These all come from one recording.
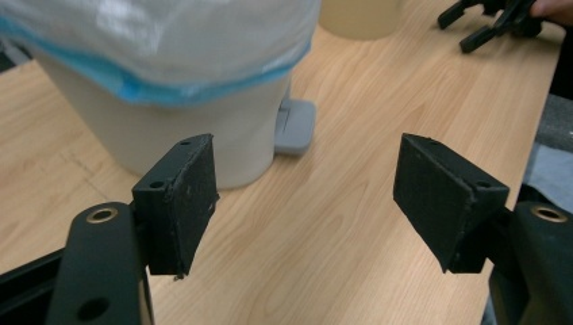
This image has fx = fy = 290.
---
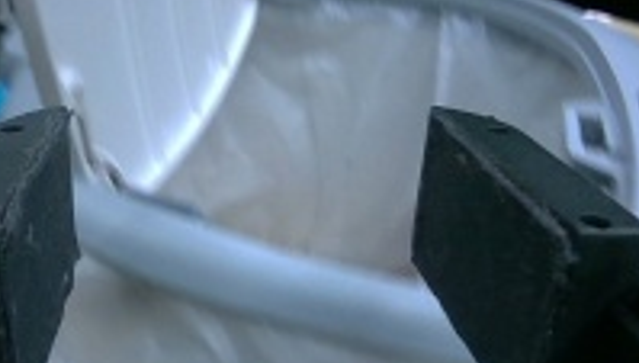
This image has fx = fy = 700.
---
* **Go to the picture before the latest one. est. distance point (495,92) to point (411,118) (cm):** 13.4
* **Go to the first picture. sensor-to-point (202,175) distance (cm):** 9.4
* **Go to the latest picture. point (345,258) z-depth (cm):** 36.5
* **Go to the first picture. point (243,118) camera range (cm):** 22.0
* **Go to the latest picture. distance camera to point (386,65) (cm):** 30.6
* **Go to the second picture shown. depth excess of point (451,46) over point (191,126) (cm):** 6.7
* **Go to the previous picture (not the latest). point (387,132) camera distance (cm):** 33.2
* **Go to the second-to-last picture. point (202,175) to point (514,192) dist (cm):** 31.5
